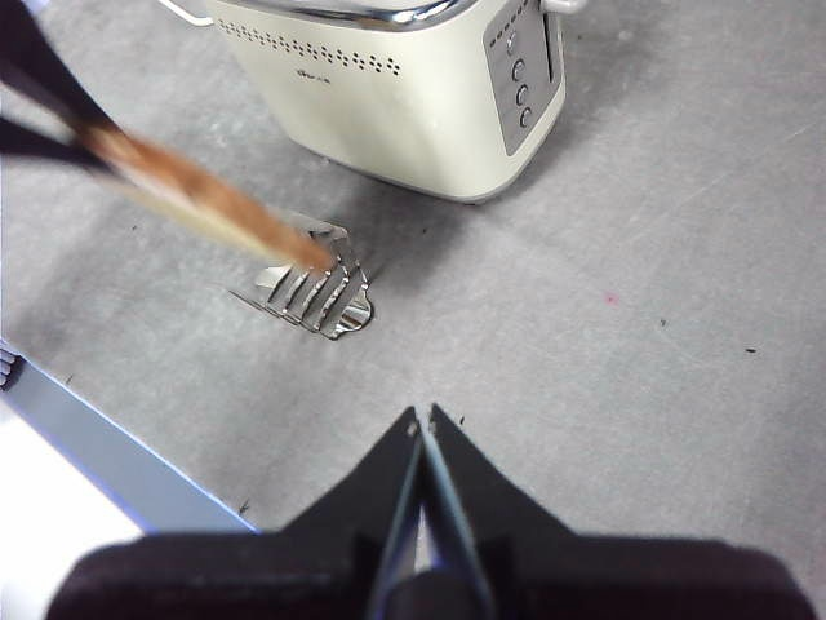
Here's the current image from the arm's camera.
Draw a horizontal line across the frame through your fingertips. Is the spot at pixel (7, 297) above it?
Yes.
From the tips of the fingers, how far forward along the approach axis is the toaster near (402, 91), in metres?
About 0.288m, forward only.
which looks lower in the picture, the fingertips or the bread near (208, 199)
In the picture, the fingertips appear lower than the bread near (208, 199).
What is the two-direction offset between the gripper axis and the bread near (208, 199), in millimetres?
It's 96mm to the left and 23mm up in the gripper's frame.
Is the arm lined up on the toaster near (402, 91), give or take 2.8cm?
no
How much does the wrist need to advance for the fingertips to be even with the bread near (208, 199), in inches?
6.1in or so.
